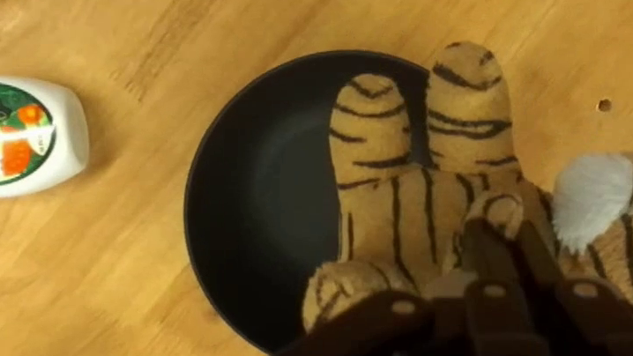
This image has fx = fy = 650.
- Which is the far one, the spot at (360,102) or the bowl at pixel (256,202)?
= bowl at pixel (256,202)
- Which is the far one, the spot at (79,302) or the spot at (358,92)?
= spot at (79,302)
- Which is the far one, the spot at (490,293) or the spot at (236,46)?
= spot at (236,46)
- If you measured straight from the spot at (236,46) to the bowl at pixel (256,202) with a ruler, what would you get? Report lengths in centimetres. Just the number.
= 9.2
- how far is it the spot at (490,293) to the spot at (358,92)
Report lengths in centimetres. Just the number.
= 9.9
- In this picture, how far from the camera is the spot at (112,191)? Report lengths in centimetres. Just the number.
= 38.6
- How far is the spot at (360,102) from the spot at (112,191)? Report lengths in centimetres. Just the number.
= 22.6
